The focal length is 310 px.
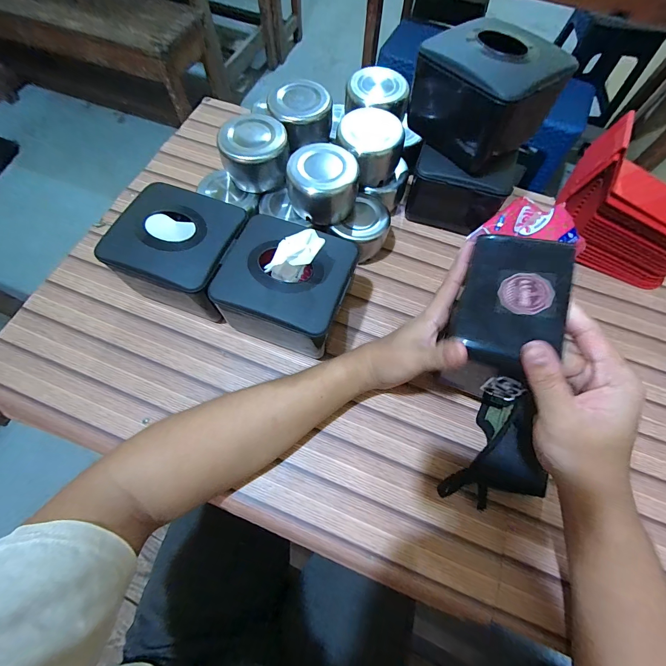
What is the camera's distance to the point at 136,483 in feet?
0.805

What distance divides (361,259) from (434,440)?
236 millimetres

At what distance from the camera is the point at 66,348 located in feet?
1.152

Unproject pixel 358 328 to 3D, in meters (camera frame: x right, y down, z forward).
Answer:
(0.031, -0.006, 0.387)

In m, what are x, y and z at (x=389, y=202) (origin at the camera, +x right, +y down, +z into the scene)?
(0.078, -0.181, 0.432)

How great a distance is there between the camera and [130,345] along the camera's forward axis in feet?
1.204

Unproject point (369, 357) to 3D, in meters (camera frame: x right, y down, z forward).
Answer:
(0.036, 0.024, 0.307)

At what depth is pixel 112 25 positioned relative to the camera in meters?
1.111

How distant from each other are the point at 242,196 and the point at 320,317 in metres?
0.224

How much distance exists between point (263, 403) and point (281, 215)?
23.6cm

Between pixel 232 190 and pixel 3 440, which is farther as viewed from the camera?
pixel 3 440

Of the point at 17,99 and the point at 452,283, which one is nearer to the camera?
the point at 452,283

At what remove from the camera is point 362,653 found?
1.173ft

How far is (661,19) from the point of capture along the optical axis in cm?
85.0

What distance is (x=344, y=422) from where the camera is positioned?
13.53 inches

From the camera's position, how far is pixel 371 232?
1.258 ft

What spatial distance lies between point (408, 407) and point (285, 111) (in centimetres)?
39.7

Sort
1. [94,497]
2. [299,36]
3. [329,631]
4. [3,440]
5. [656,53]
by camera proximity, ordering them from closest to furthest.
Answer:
[94,497]
[329,631]
[3,440]
[656,53]
[299,36]

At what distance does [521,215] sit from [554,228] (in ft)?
0.126

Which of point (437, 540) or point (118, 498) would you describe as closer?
point (118, 498)

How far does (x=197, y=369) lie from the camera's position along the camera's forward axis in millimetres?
364

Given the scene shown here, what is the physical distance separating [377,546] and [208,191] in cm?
44.3

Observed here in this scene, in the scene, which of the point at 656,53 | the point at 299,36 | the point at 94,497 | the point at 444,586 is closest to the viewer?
the point at 94,497
